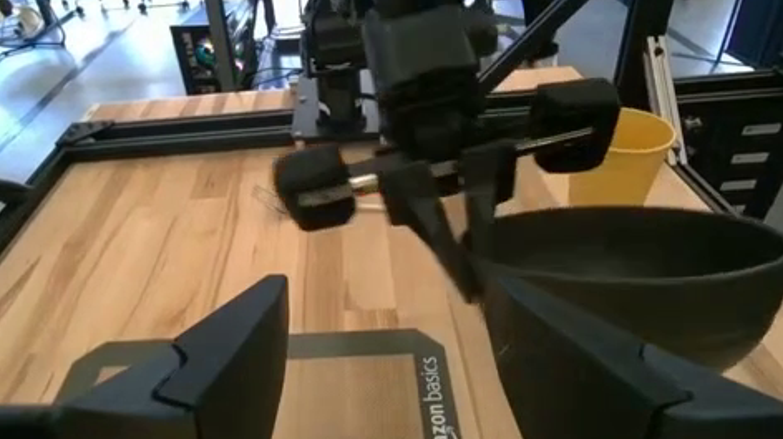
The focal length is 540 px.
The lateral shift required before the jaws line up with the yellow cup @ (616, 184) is 9 in to the right.
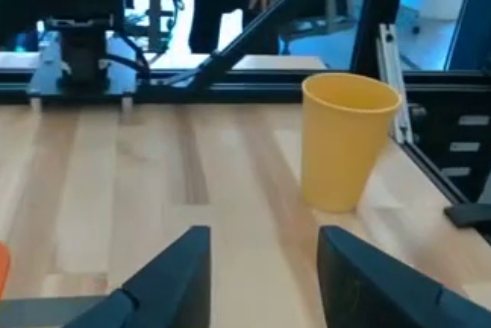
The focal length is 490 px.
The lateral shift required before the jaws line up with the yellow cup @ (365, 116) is 4 in to the right.
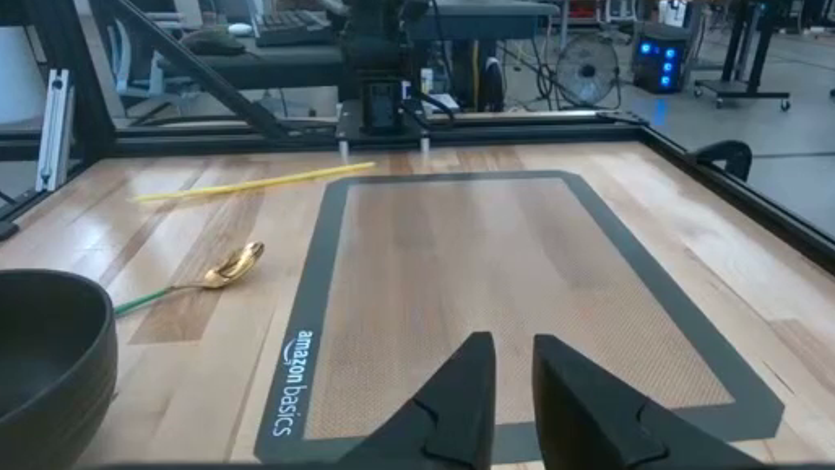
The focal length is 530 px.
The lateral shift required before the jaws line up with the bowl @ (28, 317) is 9 in to the left.
